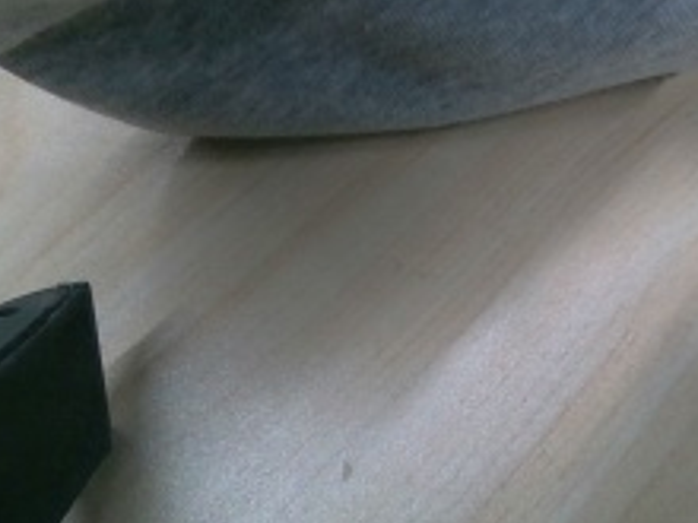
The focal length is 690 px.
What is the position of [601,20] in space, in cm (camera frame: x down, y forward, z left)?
(-3.8, 10.8, -4.0)

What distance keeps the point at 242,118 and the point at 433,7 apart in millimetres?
33

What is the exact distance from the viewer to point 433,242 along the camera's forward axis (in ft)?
0.365

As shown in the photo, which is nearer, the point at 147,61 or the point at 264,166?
the point at 147,61

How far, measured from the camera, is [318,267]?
0.361 ft

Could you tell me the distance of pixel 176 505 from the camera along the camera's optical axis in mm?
94

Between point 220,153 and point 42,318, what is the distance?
0.053 meters

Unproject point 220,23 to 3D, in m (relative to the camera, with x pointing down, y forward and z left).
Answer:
(-0.032, 0.094, 0.017)

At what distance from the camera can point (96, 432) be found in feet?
0.282

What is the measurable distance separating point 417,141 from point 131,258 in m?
0.052

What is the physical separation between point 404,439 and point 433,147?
0.166ft

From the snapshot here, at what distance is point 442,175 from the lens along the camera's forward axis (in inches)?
4.61

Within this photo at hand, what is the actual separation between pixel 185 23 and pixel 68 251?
1.70 inches

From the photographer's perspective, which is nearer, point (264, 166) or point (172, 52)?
point (172, 52)

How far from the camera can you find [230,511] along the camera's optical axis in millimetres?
94

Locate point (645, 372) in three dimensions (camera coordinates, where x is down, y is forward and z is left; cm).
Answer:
(1.6, 10.1, -4.4)

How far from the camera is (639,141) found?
0.392 feet

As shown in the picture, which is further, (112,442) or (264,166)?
(264,166)

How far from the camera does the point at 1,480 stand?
6.5 centimetres

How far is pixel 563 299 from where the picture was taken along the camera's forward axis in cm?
10.6

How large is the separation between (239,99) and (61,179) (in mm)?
38
